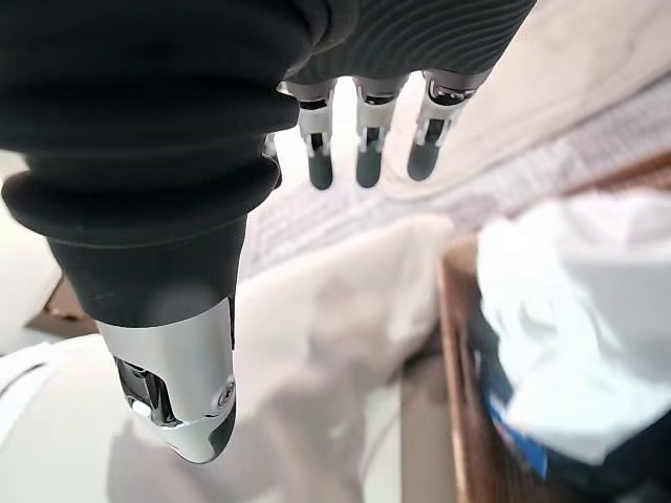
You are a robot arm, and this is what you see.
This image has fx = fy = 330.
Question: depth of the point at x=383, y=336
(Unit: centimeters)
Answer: 38 centimeters.

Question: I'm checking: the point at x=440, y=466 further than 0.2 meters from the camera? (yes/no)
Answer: Yes.

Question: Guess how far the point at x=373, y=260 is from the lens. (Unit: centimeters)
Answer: 42 centimeters.

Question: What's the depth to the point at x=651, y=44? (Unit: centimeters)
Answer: 63 centimeters.

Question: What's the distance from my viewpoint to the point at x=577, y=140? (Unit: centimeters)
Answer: 65 centimeters.

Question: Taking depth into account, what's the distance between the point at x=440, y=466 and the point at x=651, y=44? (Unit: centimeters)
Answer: 88 centimeters.

